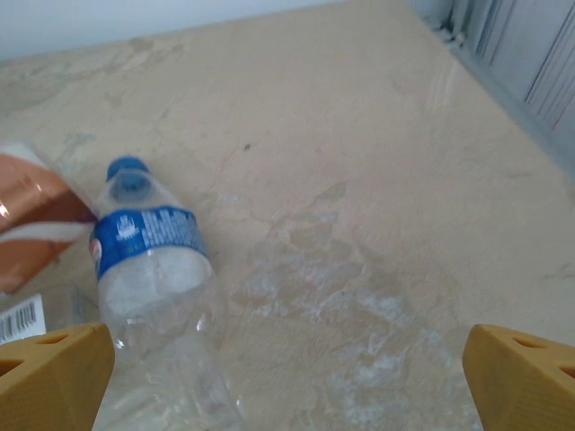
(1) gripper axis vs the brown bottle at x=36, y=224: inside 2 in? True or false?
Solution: false
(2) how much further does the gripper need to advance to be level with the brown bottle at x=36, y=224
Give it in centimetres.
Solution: 7.6 cm
